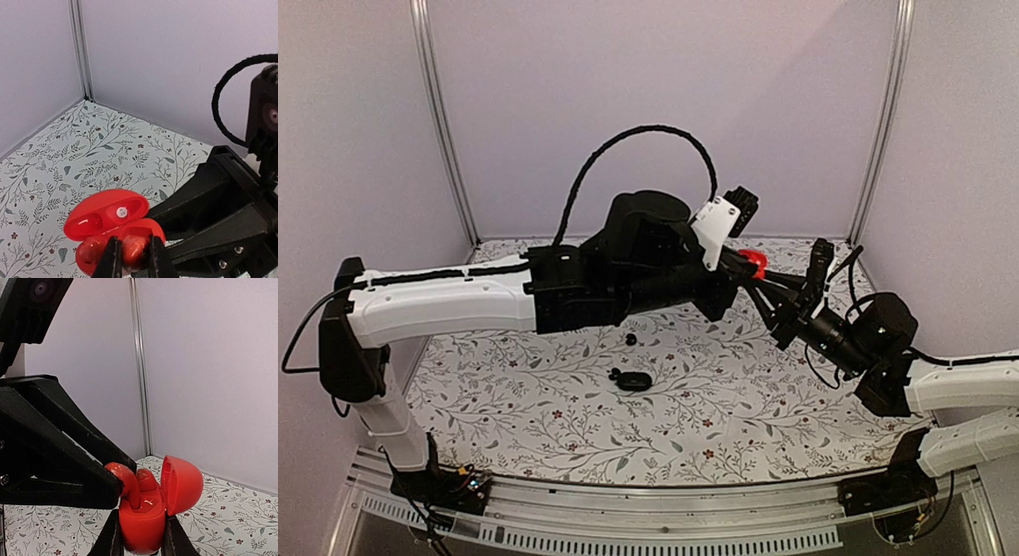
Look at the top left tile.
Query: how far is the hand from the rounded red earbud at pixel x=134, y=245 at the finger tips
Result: 0.005 meters
